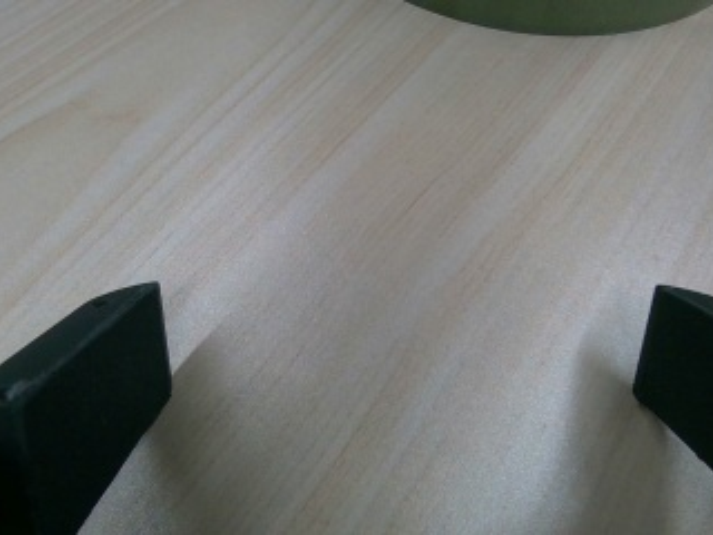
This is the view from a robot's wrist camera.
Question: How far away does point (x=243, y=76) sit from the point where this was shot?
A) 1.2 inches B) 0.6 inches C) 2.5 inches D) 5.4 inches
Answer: D) 5.4 inches

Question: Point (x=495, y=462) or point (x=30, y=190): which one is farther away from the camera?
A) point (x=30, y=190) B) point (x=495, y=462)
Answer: A) point (x=30, y=190)

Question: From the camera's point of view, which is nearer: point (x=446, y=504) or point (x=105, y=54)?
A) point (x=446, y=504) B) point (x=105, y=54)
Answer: A) point (x=446, y=504)

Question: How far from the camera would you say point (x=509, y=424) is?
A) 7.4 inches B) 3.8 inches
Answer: B) 3.8 inches

